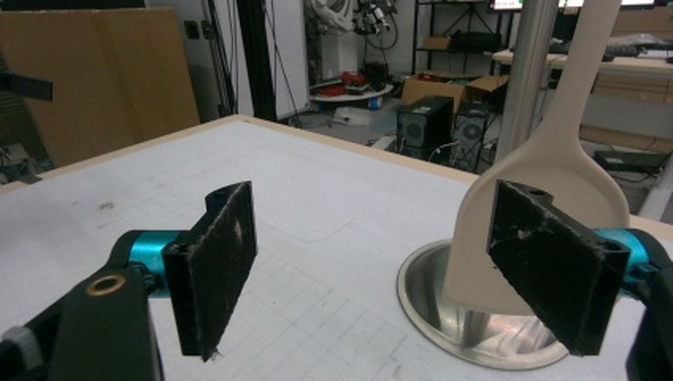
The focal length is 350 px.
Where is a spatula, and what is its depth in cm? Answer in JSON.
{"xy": [549, 164], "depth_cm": 17.2}
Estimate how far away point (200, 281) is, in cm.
6.8
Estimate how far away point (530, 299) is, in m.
0.084
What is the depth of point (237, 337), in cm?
27.2
